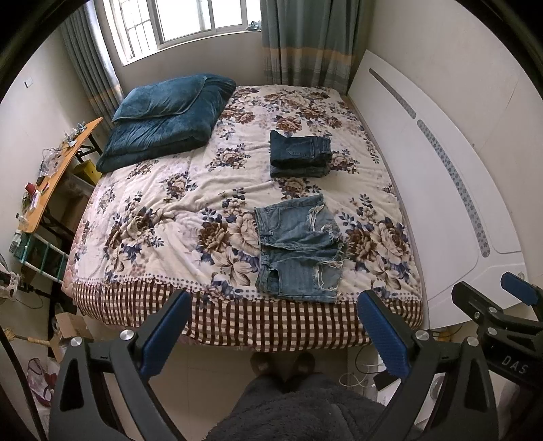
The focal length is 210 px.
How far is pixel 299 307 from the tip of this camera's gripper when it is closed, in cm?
60.6

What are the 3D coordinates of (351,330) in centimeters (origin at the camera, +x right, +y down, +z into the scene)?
(27.3, 34.7, 63.2)

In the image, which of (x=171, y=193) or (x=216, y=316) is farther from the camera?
(x=171, y=193)

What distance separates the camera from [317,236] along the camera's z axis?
793mm

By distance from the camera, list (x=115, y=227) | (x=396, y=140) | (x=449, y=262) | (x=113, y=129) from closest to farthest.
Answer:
(x=449, y=262) → (x=115, y=227) → (x=396, y=140) → (x=113, y=129)

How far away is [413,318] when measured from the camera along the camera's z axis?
659mm

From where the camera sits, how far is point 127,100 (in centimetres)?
104.8

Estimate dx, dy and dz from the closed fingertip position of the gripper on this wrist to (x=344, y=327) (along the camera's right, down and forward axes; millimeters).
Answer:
(249, 301, 508)

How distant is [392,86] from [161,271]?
1.594m

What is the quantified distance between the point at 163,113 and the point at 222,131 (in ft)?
1.429

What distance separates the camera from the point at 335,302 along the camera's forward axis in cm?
68.3

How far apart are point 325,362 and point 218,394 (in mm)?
650

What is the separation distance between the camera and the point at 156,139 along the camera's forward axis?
1.036 metres

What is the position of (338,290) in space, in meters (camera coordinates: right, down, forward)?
(0.236, 0.215, 0.704)

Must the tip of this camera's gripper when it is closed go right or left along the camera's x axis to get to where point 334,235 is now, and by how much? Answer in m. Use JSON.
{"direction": "right", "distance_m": 0.236}

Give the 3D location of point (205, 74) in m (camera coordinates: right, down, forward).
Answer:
(-0.520, -1.205, 1.225)

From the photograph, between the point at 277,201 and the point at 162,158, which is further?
the point at 162,158

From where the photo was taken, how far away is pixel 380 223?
0.842 meters

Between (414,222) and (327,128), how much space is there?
29.69 inches

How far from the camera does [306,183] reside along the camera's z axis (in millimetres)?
956

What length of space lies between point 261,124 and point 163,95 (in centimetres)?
72.9

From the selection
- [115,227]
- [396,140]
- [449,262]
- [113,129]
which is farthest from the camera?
[113,129]

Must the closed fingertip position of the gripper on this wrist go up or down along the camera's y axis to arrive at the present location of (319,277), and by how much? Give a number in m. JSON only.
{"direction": "down", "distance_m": 0.133}

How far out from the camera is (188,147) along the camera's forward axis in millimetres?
1082

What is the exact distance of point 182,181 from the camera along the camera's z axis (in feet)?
3.182

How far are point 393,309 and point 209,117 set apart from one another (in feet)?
4.550
